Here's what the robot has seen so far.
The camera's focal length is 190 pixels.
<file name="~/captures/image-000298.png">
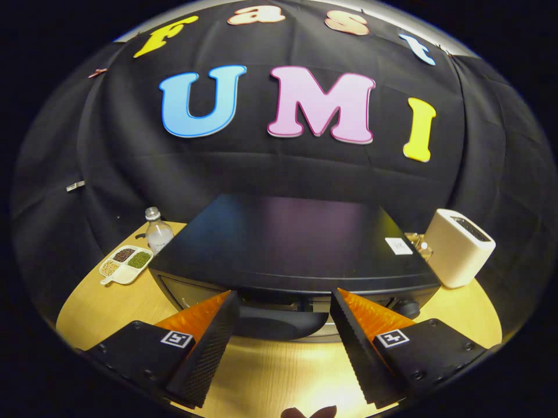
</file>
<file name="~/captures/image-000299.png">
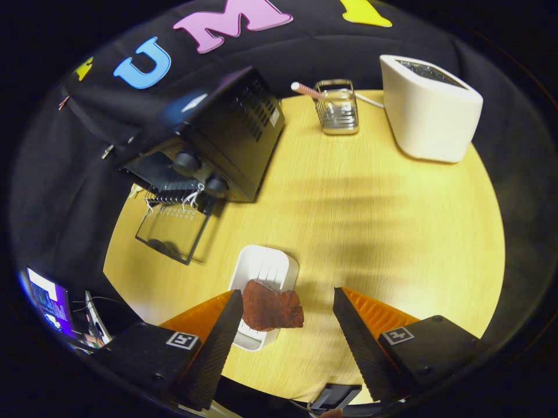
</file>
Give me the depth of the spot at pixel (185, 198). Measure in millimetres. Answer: Approximately 340 millimeters.
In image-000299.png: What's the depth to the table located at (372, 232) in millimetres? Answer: Approximately 230 millimeters.
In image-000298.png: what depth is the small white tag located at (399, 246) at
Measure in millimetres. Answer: Approximately 203 millimeters.
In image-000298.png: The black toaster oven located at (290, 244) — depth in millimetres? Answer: Approximately 212 millimeters.
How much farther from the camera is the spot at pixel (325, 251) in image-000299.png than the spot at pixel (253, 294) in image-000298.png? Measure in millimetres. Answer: 92 millimeters.
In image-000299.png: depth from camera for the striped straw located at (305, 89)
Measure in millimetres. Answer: Approximately 243 millimeters.
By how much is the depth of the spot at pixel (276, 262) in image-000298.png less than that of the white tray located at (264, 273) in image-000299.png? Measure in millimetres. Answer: 63 millimeters.
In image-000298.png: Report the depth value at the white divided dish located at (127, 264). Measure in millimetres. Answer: Approximately 364 millimeters.
